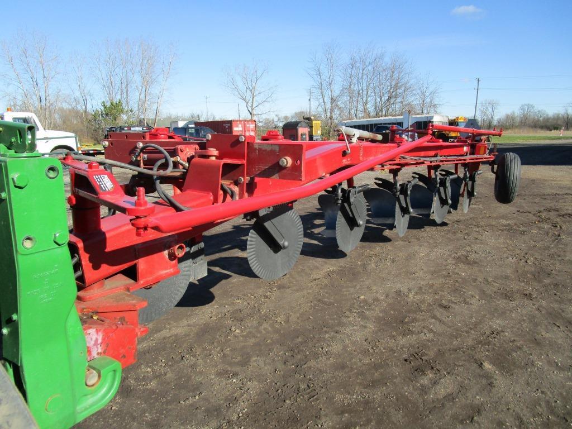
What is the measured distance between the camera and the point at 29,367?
138 cm

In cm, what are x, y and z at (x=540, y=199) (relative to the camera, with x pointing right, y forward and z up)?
(541, 890, 33)

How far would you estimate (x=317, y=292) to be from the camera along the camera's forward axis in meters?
4.00

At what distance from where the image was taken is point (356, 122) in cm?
2703

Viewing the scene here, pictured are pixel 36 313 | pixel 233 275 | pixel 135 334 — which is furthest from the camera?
pixel 233 275

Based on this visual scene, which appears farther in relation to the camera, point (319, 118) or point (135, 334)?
point (319, 118)

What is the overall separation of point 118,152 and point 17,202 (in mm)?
2398

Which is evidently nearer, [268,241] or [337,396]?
[337,396]

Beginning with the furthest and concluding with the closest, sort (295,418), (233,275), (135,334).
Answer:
(233,275) → (295,418) → (135,334)

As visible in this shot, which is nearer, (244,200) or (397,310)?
(244,200)

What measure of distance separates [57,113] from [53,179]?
129 feet

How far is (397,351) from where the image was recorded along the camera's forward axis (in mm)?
3004

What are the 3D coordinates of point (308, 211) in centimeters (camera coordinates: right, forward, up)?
(40, 743, 5)

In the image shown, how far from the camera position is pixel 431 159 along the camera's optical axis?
5.84 m

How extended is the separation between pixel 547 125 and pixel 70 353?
8060 centimetres

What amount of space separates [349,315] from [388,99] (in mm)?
35126

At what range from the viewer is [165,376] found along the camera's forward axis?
2682mm

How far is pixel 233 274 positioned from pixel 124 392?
2019 millimetres

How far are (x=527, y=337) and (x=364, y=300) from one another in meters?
1.31

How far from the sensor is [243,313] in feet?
11.7

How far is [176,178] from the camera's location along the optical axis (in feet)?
10.6

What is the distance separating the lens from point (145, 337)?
3.16 metres

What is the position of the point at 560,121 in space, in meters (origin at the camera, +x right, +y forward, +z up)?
(44.70, 68.31, 15.14)
